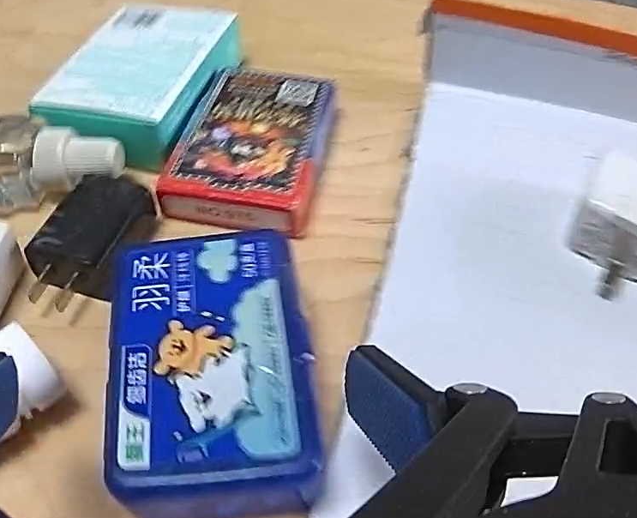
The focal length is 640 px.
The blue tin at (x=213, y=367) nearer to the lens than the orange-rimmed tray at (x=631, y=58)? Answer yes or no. Yes.
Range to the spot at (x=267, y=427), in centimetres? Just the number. 16
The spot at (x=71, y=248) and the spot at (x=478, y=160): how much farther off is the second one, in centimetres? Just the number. 6
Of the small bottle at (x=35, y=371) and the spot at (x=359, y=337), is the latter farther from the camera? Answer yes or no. Yes.
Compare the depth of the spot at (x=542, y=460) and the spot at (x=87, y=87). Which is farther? spot at (x=87, y=87)
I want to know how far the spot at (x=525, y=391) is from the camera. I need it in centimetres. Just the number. 21
